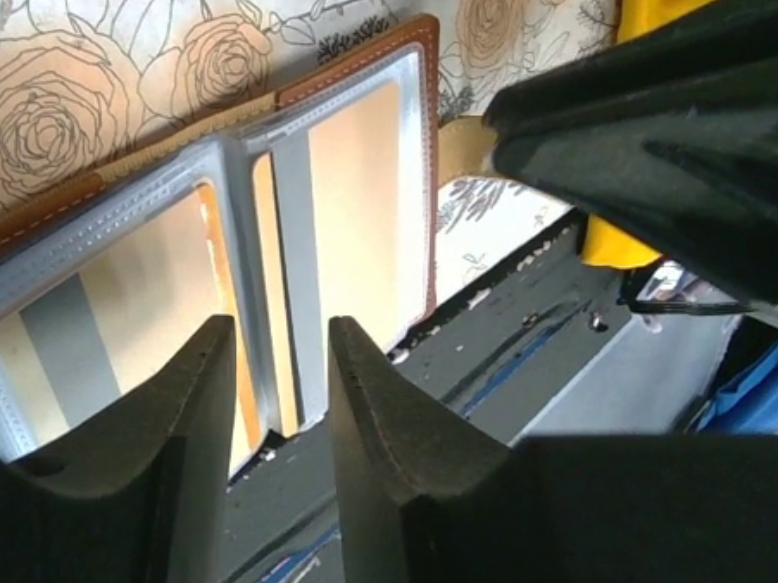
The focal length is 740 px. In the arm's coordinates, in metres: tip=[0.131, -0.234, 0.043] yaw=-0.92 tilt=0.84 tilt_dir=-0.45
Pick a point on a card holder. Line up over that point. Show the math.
Card holder: pixel (257, 223)
Spot straight below the gripper: (208, 273)
Error right in the image ~ 0.012 m
Error up in the image ~ 0.009 m
Image right, in the arm's axes = (cos(yaw), sin(yaw)) = (cos(-0.92), sin(-0.92)) = (0.606, -0.796)
Image up, in the arm's axes = (-sin(yaw), cos(yaw)) = (0.796, 0.606)
Move = error right * image right + error up * image up = 0.012 * (0.606, -0.796) + 0.009 * (0.796, 0.606) = (0.014, -0.004) m
Goal = tip + move = (0.131, -0.234) + (0.014, -0.004) = (0.145, -0.238) m
Distance to move = sqrt(0.014**2 + (-0.004)**2) = 0.015 m
Lined up before the move (within 0.02 m)? 0.015 < 0.02, so yes
